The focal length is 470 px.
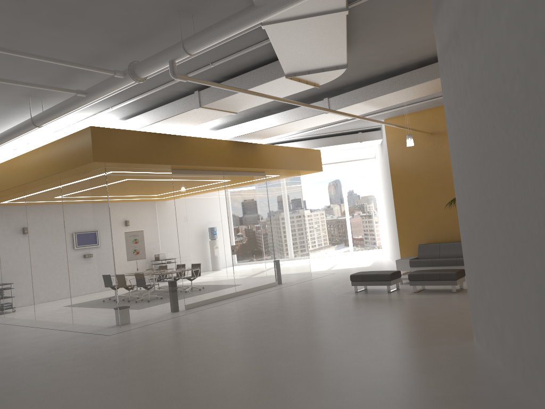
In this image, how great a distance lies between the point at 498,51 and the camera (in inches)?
152

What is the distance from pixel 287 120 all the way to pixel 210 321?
15.8 feet

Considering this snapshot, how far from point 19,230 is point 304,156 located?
8159 millimetres

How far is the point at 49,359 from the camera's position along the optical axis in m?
7.42

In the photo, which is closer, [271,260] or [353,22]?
[353,22]

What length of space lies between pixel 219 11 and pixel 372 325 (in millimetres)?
5057

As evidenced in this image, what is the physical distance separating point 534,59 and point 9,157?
1399cm

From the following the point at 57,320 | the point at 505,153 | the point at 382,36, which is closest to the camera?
the point at 505,153

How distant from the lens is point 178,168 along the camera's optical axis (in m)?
11.0

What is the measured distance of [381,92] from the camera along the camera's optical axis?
9395 millimetres

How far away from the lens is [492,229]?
181 inches

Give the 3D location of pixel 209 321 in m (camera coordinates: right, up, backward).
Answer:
(-1.23, -2.27, -9.17)

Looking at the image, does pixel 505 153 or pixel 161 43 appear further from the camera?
pixel 161 43

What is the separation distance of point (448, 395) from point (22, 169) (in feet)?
33.7

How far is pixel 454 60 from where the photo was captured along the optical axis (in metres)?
5.26

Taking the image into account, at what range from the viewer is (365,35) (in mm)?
7373

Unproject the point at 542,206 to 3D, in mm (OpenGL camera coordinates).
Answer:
(1919, -17, -3353)

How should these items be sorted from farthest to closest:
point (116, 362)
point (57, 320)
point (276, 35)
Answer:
point (57, 320) > point (116, 362) > point (276, 35)

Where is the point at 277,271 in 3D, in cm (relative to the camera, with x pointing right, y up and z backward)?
(13, -193, -1361)

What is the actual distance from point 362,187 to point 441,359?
1713cm

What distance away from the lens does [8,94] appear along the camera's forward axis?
8288 millimetres

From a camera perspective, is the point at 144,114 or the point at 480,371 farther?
the point at 144,114

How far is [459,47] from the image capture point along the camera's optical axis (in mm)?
5029
